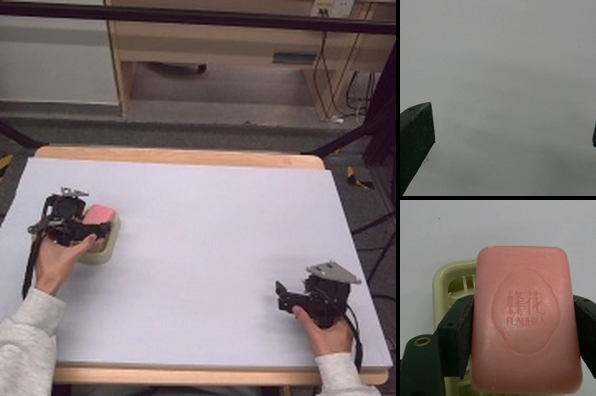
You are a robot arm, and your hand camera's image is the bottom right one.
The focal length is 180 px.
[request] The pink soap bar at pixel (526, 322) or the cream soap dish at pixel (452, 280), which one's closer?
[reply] The pink soap bar is closer to the camera.
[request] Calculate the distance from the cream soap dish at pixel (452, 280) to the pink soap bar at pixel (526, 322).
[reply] Close to 0.099 m.
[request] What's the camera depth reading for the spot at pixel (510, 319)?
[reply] 0.074 m from the camera.
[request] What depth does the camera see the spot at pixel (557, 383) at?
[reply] 0.068 m, roughly.
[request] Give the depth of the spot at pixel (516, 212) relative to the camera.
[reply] Around 0.224 m.
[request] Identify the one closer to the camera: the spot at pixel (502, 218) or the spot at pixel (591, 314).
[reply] Looks like the spot at pixel (591, 314).
